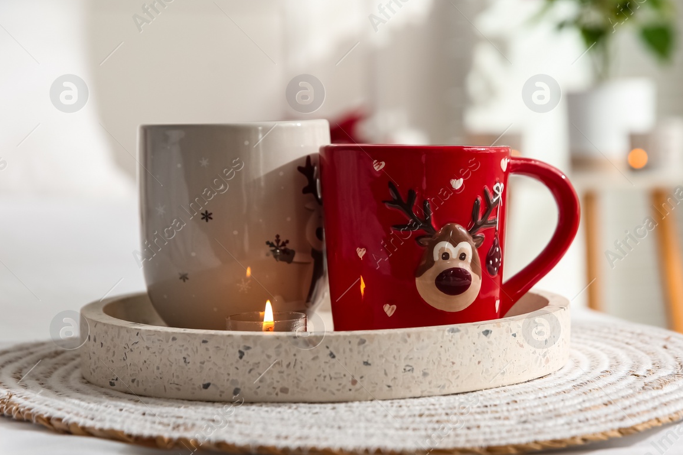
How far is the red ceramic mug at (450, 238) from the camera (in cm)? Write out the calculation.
Endpoints: (323, 223), (578, 223)
Actual span ≈ 16.3 cm
Apparent span = 578 - 323 = 255 px
Focal length ≈ 780 px
Depth = focal length · actual span / apparent span = 780 · 16.3 / 255 = 49.9 cm
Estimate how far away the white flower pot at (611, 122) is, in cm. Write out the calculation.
Endpoints: (619, 78), (619, 167)
Actual span ≈ 23.4 cm
Apparent span = 167 - 78 = 89 px
Depth = focal length · actual span / apparent span = 780 · 23.4 / 89 = 205.1 cm
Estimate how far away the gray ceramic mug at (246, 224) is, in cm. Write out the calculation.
Endpoints: (225, 124), (225, 329)
Actual span ≈ 14.2 cm
Apparent span = 329 - 124 = 205 px
Depth = focal length · actual span / apparent span = 780 · 14.2 / 205 = 54.0 cm
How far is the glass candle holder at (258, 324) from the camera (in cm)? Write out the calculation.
Endpoints: (226, 321), (306, 321)
Actual span ≈ 5.3 cm
Apparent span = 306 - 226 = 80 px
Depth = focal length · actual span / apparent span = 780 · 5.3 / 80 = 51.7 cm
